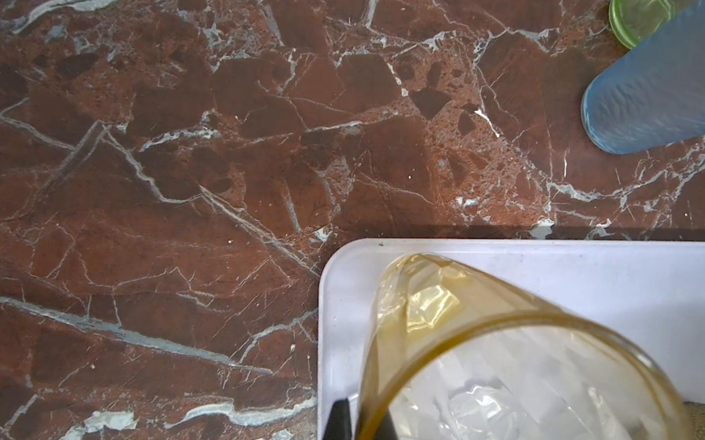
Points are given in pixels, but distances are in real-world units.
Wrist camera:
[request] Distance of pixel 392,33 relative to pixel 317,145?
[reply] 0.103 meters
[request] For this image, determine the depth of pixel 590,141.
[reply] 0.266 meters
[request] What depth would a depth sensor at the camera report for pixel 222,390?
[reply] 0.233 meters
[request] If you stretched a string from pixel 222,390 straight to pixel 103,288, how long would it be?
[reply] 0.105 meters
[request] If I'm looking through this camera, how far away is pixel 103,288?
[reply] 0.235 meters
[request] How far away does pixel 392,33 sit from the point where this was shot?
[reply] 0.264 meters
